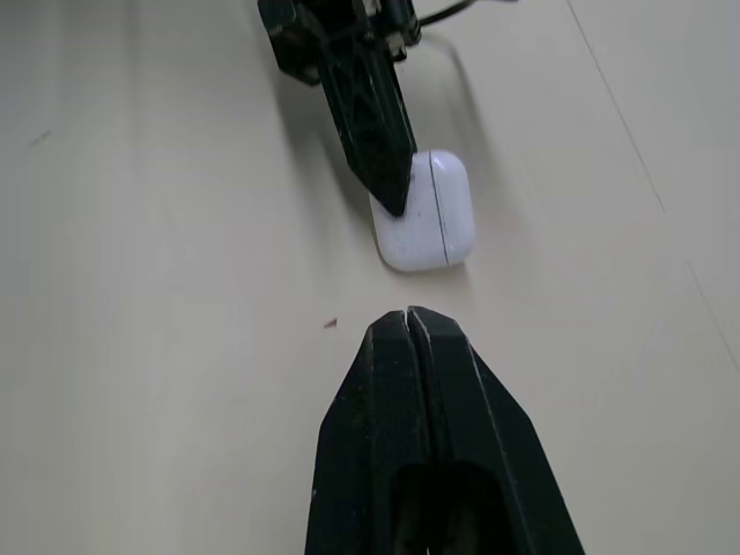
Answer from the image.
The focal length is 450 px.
If I'm looking through this camera, how far away is the point at <379, 29> in inches? Number only.
7.3
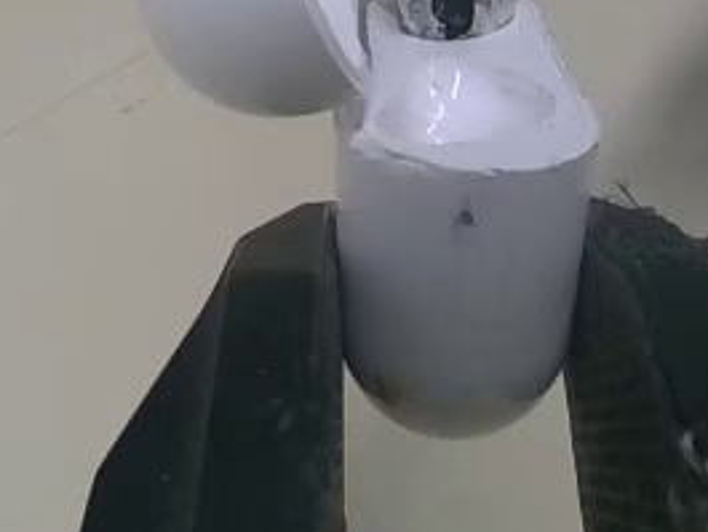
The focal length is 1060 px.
If I'm looking through this camera, how far away is the point at <599, 263> in inches? Number only.
3.2
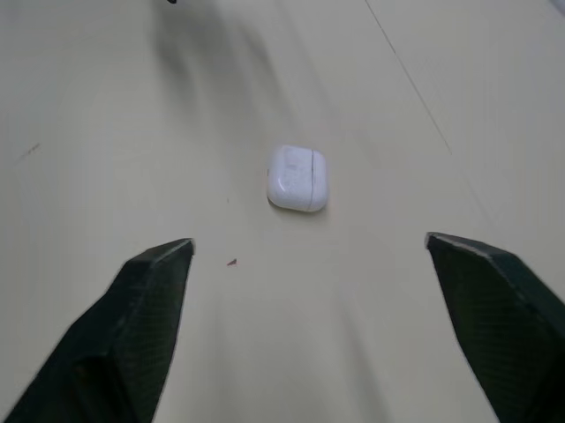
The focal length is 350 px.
If I'm looking through this camera, how far away is the point at <179, 55> in inches? Number only.
11.5
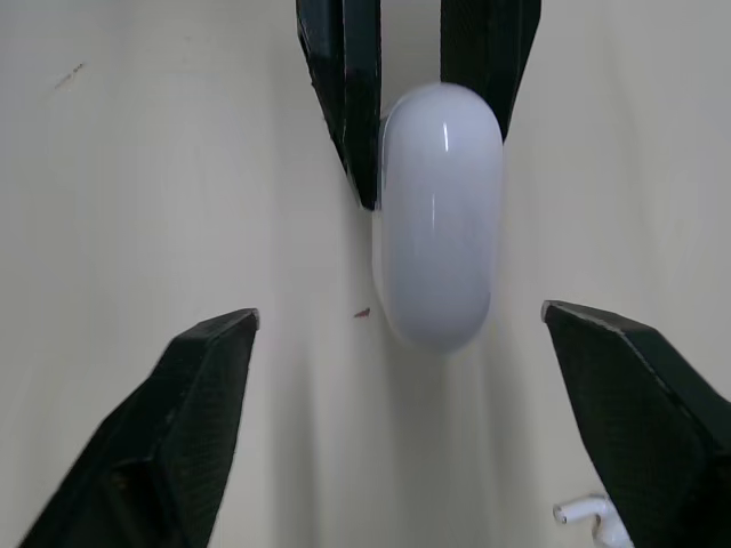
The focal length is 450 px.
If I'm looking through this camera, how far away is the point at <631, 106> in inches? Number only.
8.6
